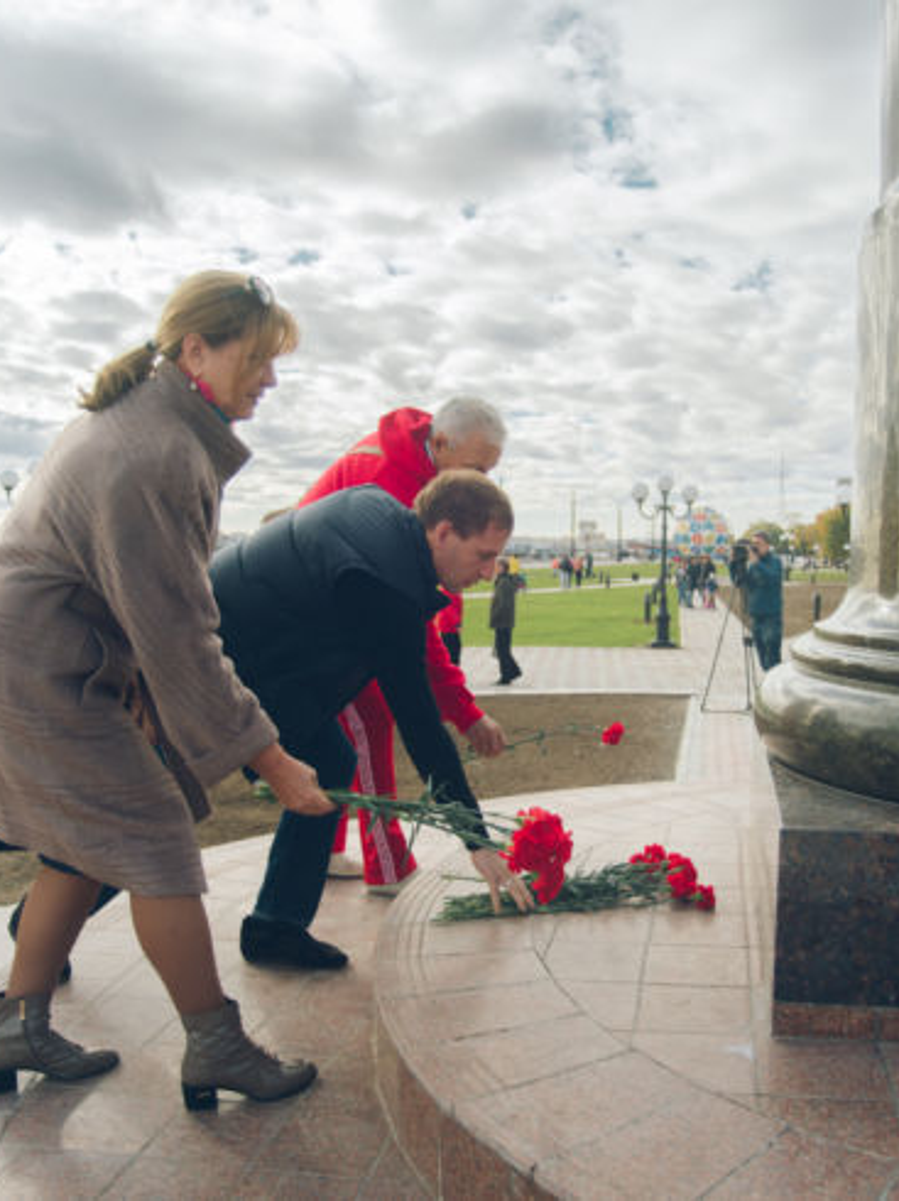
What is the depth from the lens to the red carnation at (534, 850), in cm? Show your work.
Edge pixels: (538, 806), (538, 904)
Actual span across the view: about 28.1 cm
Span in pixels = 904 - 806 = 98 px
Focal length: about 1010 px
Distance from the camera = focal length * actual span / span in pixels = 1010 * 28.1 / 98 = 289.6 cm
